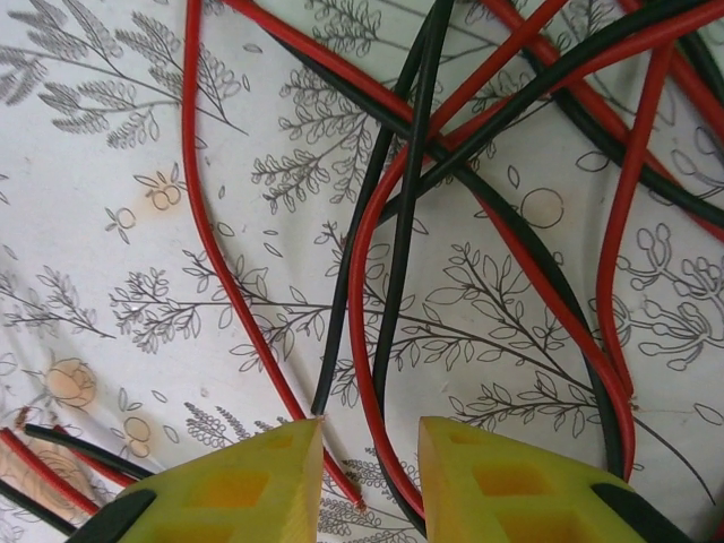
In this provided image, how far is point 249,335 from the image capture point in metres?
0.114

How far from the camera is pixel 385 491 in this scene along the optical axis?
11.8cm

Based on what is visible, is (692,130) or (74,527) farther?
(74,527)

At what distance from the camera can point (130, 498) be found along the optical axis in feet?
0.208

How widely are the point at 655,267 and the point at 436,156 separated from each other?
0.174 feet

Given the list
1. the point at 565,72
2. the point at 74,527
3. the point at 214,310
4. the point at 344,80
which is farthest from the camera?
the point at 74,527

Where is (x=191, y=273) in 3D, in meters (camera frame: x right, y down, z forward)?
(-0.047, 0.001, 0.120)

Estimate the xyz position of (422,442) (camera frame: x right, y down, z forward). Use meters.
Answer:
(0.011, 0.034, 0.087)

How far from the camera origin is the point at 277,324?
117 mm

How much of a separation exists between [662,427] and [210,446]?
118 mm

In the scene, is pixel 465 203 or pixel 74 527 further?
pixel 74 527

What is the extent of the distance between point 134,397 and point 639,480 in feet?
0.451

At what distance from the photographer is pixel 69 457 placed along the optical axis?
0.142 metres

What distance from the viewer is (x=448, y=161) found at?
0.088 m

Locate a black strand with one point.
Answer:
(390,339)

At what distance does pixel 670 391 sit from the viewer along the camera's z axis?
0.321 ft

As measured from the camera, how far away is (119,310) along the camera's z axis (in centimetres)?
12.7

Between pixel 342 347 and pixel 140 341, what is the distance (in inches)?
2.40
